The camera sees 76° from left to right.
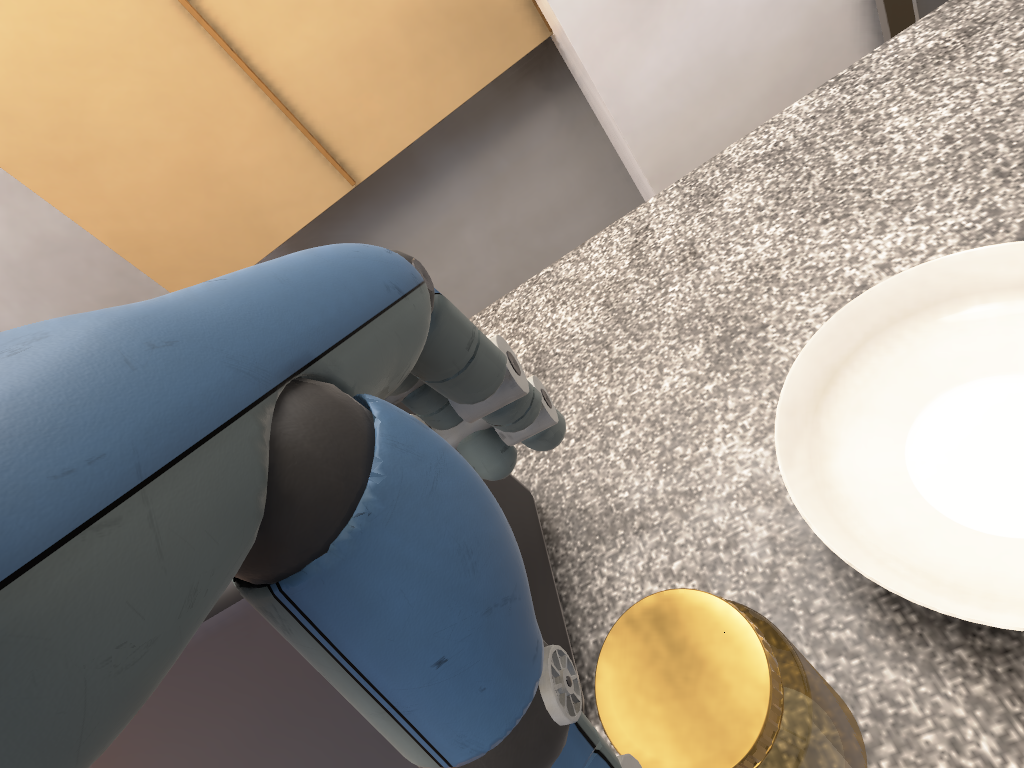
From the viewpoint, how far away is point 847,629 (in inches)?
16.43

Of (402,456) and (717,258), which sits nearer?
(402,456)

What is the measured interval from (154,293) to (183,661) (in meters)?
1.839

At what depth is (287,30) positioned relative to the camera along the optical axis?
1189 mm

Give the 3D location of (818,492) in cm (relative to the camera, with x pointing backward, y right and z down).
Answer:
(-44.2, 20.6, 7.3)

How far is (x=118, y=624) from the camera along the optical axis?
77 millimetres

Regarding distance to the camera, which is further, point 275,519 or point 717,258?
point 717,258

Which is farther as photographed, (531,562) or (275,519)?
(531,562)

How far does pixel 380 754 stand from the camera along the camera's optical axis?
435mm

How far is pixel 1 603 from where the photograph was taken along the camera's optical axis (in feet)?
0.219

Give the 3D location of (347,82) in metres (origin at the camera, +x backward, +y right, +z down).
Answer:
(-1.264, -0.316, -0.580)

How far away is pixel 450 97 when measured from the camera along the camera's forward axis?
131.5 centimetres

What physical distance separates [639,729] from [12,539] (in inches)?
11.40

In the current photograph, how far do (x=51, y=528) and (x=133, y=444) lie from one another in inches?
0.57

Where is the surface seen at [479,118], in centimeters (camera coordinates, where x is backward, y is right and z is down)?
(-172.0, -8.5, -69.4)

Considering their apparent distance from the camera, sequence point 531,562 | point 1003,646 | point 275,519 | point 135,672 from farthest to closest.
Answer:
point 531,562
point 1003,646
point 275,519
point 135,672

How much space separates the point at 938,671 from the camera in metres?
0.380

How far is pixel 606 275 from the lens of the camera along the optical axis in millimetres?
757

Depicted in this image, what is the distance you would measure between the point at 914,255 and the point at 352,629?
58.1 cm

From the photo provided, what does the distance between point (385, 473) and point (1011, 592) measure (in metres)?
0.404

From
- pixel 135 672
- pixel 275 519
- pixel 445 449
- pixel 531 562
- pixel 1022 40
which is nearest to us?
pixel 135 672

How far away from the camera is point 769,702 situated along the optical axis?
275 mm

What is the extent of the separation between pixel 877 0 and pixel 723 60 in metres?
0.242
